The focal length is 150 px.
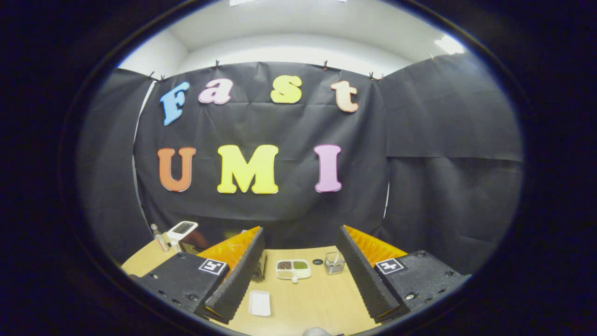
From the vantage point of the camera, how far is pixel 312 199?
0.851 meters

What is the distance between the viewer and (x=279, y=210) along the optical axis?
822 millimetres

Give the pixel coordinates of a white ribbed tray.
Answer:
(260,303)

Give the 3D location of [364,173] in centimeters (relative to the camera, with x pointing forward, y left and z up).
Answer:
(88.3, -38.8, -2.3)

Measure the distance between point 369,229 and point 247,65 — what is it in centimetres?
158.7

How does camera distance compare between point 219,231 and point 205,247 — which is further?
point 219,231

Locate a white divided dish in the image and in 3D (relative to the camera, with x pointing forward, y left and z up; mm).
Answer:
(292, 269), at (541, 46, -524)

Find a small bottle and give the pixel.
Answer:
(159, 238)

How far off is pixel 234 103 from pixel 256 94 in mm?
147

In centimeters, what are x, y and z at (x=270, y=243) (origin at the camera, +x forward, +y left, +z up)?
(80.6, 19.9, -51.3)

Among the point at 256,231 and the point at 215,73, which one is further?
the point at 215,73

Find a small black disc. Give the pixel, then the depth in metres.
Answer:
(317, 261), 0.627 metres

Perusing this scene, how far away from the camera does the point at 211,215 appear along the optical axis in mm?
739

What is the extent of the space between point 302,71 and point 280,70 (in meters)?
0.155

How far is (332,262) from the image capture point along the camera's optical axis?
0.547 meters

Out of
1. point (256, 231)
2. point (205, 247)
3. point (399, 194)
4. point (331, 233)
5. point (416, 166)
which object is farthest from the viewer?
point (331, 233)

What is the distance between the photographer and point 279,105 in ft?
2.706

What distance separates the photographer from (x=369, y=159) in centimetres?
88.1

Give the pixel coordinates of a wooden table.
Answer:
(322, 298)

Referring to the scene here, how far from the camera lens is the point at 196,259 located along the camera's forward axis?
0.060 m

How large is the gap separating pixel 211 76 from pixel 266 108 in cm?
57.1

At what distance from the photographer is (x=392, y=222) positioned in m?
0.797
